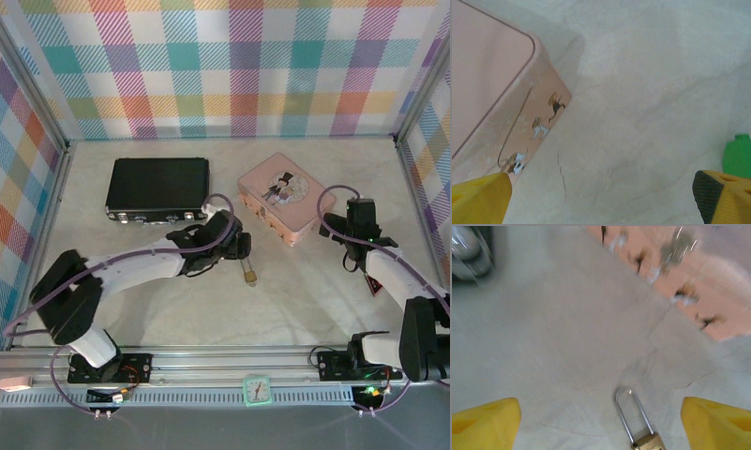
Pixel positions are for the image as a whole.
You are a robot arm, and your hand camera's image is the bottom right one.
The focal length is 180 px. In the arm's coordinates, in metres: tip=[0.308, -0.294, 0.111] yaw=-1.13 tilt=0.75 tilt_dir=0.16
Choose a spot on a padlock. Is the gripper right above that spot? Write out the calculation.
Padlock: pixel (648, 443)
Where the gripper would land: (576, 398)
Gap right in the image ≈ 0.071 m
Gap up in the image ≈ -0.044 m
Image right, in the arm's axes = (cos(yaw), sin(yaw)) = (cos(-1.13), sin(-1.13)) = (0.427, -0.904)
Image up, in the arm's axes = (-sin(yaw), cos(yaw)) = (0.904, 0.427)
Move = gap right · image right + gap up · image up = 0.071 · (0.427, -0.904) + (-0.044) · (0.904, 0.427) = (-0.009, -0.083) m
Target = tip + move = (0.308, -0.294) + (-0.009, -0.083) = (0.299, -0.377) m
Distance to move = √((-0.009)² + (-0.083)²) = 0.083 m
Lined up (within 0.02 m)? 0.083 ≥ 0.02, so no
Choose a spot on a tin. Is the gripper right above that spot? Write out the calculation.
Tin: pixel (685, 286)
Where the gripper would land: (576, 398)
Gap right in the image ≈ 0.107 m
Gap up in the image ≈ 0.111 m
Image right, in the arm's axes = (cos(yaw), sin(yaw)) = (cos(-1.13), sin(-1.13)) = (0.427, -0.904)
Image up, in the arm's axes = (-sin(yaw), cos(yaw)) = (0.904, 0.427)
Move = gap right · image right + gap up · image up = 0.107 · (0.427, -0.904) + 0.111 · (0.904, 0.427) = (0.146, -0.049) m
Target = tip + move = (0.308, -0.294) + (0.146, -0.049) = (0.454, -0.343) m
Distance to move = √(0.146² + (-0.049)²) = 0.154 m
Lined up (within 0.02 m)? 0.154 ≥ 0.02, so no
